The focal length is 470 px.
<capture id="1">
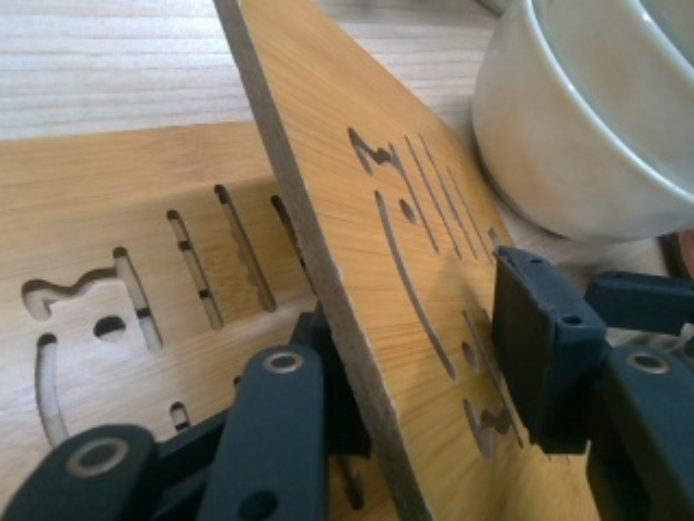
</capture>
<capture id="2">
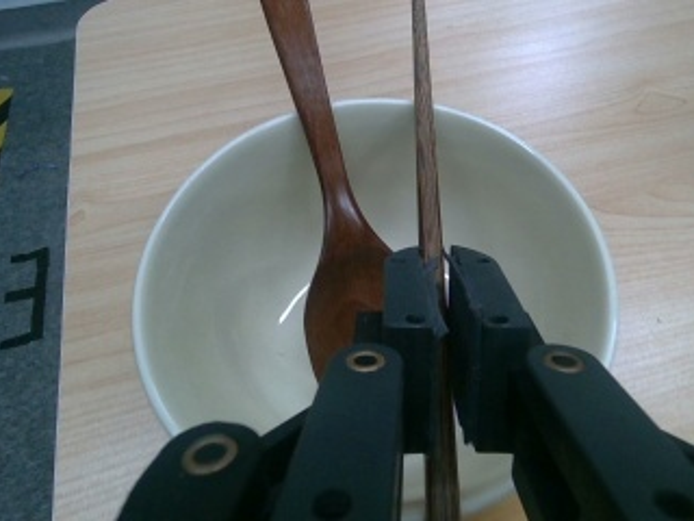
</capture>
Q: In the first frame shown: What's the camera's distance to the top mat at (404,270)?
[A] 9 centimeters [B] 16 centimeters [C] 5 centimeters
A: A
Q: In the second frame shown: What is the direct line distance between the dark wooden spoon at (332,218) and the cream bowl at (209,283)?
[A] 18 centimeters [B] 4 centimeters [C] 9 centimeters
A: B
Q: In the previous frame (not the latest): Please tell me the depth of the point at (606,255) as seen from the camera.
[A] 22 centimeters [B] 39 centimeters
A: A
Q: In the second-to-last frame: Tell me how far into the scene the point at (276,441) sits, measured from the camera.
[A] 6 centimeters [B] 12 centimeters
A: A
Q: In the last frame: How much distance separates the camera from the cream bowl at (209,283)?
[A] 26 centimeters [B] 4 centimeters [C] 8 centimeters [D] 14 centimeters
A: D
